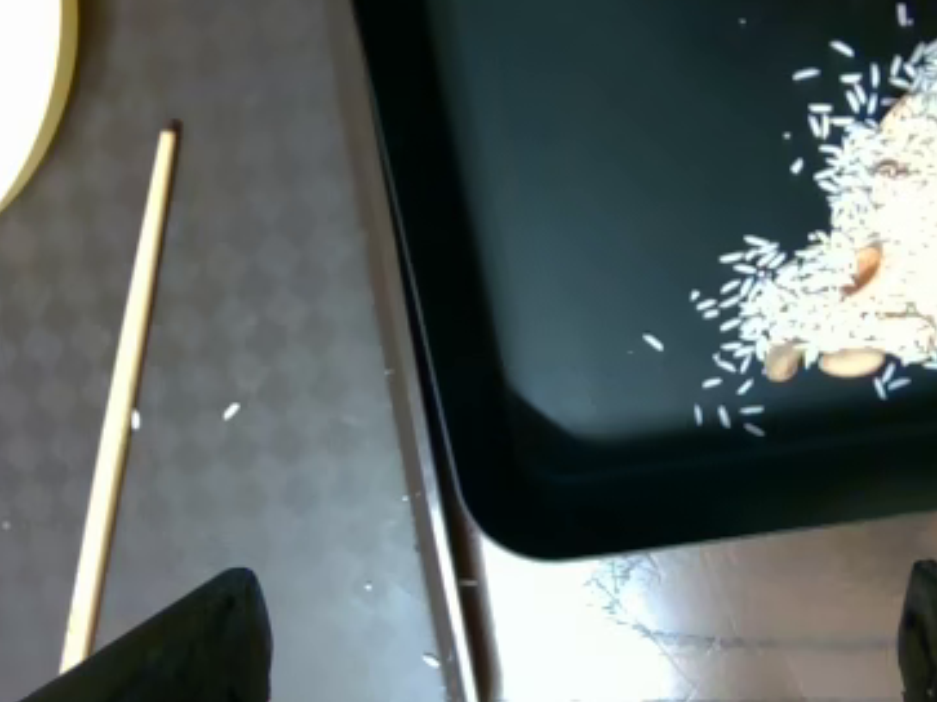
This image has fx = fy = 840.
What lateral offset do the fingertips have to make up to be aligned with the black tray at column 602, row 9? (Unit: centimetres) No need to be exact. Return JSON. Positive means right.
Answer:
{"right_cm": 1}
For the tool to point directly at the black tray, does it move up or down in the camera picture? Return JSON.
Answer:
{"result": "up"}
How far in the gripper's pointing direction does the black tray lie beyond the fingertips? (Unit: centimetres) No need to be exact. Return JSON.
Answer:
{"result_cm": 19}
